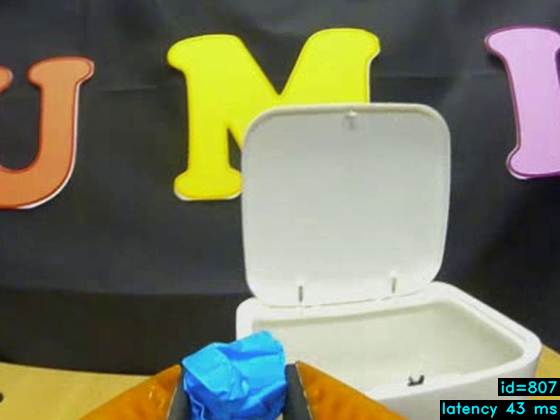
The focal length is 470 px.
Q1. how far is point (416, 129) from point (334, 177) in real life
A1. Around 8.2 cm, point to point.

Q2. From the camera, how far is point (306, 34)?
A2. Roughly 69.5 cm from the viewpoint.

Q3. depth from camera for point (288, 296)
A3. Its depth is about 38.9 cm.

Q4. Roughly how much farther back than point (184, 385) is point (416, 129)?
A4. Roughly 23.2 cm.

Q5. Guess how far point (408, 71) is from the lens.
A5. Somewhere near 70.4 cm.

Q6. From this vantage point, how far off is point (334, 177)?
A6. About 37.2 cm.

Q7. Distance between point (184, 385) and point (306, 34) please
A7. That's roughly 68.3 cm.

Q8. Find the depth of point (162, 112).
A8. That's 68.2 cm.

